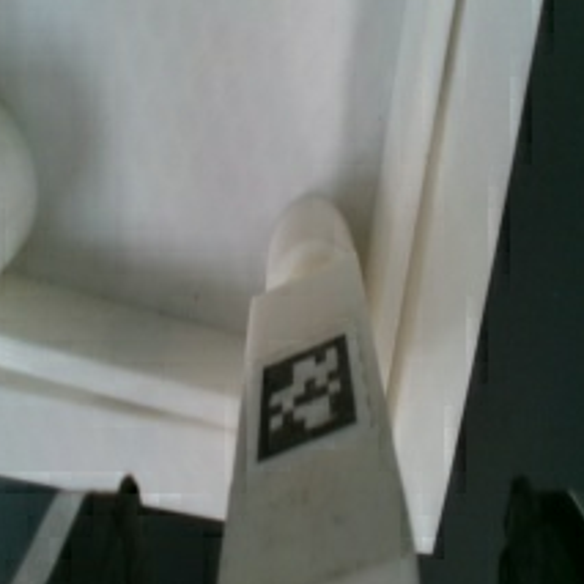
(1) Now find how far the spot at pixel (163,17) is from the white leg at pixel (319,401).
Solution: 94 mm.
(2) What distance is the spot at pixel (355,525) from the camera at?
Solution: 73 mm.
(3) Tell me the distance between the camera and the spot at pixel (319,387).
Solution: 94 mm.
(4) Need the closer of the spot at pixel (404,111) and the white leg at pixel (319,401) to the camera.
Solution: The white leg at pixel (319,401).
(5) Guess how far the spot at pixel (105,311) is from the lens.
Solution: 161 mm.
(6) So how far away from us is the spot at pixel (91,415) in this picture?
Solution: 146 mm.
(7) What's the distance to the spot at pixel (355,530) from the camera position?
Solution: 72 mm.
